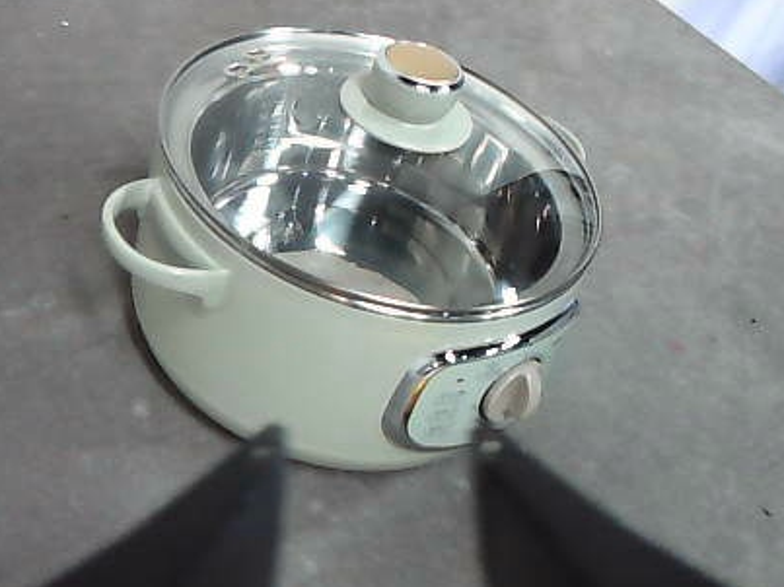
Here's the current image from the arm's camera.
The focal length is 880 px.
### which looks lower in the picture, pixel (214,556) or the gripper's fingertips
Pixel (214,556).

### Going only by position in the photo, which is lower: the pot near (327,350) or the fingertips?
The fingertips.

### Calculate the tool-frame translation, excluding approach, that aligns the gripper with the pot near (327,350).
Left by 23 millimeters and down by 100 millimeters.

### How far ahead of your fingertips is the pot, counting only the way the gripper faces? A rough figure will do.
About 244 millimeters.

